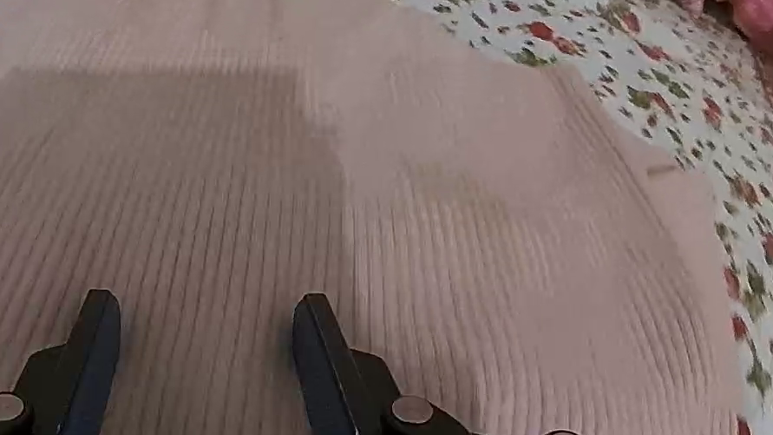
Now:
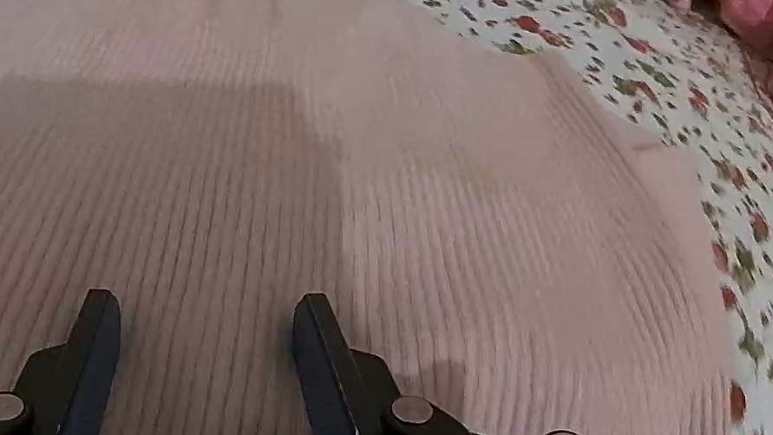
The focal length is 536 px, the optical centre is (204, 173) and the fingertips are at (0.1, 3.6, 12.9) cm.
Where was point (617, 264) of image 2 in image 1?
[625, 285]
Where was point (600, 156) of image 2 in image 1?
[612, 175]
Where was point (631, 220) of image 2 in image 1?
[641, 241]
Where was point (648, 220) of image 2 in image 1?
[659, 244]
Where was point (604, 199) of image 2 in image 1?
[614, 218]
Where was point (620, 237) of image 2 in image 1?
[629, 258]
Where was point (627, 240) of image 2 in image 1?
[636, 262]
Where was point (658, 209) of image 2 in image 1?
[670, 233]
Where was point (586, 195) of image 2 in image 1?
[595, 212]
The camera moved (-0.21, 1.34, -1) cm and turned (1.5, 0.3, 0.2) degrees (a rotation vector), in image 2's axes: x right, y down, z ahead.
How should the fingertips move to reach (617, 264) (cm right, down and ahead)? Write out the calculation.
Same point in image 1: (625, 285)
Lens distortion: too large to triangulate
Estimated depth ≈ 13.0 cm
Right of the camera ≈ 13.0 cm
Down from the camera ≈ 2.9 cm
From the fingertips = (right, down, depth) - fingertips = (13.0, 2.9, 13.0) - (0.1, 3.6, 12.9) = (12.9, -0.7, 0.1) cm
If I closed now, would that point be between the fingertips? no
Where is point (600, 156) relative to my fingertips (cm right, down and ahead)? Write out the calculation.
Same point in image 1: (612, 175)
Lens distortion: too large to triangulate
Estimated depth ≈ 16.1 cm
Right of the camera ≈ 14.9 cm
Down from the camera ≈ -0.6 cm
From the fingertips = (right, down, depth) - fingertips = (14.9, -0.6, 16.1) - (0.1, 3.6, 12.9) = (14.8, -4.2, 3.2) cm
If I closed now, would that point be between the fingertips? no
